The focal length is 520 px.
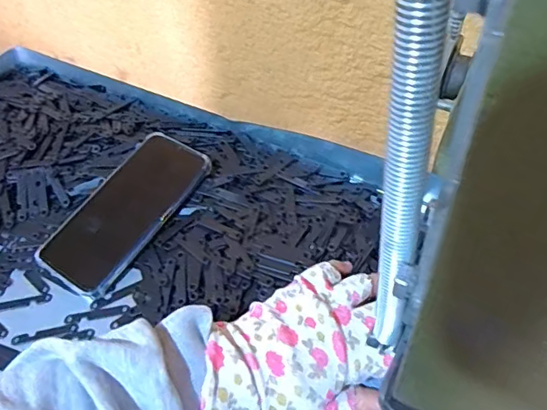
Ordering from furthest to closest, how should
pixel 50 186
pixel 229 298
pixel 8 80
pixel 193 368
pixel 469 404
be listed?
pixel 8 80
pixel 50 186
pixel 229 298
pixel 193 368
pixel 469 404

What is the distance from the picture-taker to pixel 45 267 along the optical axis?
454 mm

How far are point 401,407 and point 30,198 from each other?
44.5 cm

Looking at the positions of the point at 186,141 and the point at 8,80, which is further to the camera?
the point at 8,80

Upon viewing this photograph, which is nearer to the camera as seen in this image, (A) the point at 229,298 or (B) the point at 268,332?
(B) the point at 268,332

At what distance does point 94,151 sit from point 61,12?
4.630 feet

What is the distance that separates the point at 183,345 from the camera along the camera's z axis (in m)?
0.326

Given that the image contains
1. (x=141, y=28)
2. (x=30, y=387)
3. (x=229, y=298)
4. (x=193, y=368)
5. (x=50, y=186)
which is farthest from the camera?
(x=141, y=28)

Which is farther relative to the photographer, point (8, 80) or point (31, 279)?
point (8, 80)

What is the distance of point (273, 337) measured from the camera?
1.134ft

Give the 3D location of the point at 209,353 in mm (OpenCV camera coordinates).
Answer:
(-40, 93, 327)

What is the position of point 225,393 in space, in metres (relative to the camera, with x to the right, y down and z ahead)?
(-0.029, 0.117, 0.324)

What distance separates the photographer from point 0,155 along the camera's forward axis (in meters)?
0.538

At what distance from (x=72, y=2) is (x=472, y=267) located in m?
1.814

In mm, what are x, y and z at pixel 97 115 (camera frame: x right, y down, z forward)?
(-191, -97, 563)

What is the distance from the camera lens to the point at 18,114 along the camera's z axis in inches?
22.39

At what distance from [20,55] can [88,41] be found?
121.5cm

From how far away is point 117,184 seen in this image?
489mm

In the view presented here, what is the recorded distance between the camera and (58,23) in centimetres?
176.0

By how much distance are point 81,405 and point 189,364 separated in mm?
64

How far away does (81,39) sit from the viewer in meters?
1.737

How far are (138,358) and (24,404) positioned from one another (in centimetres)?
6.2

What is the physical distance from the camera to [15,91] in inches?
23.58
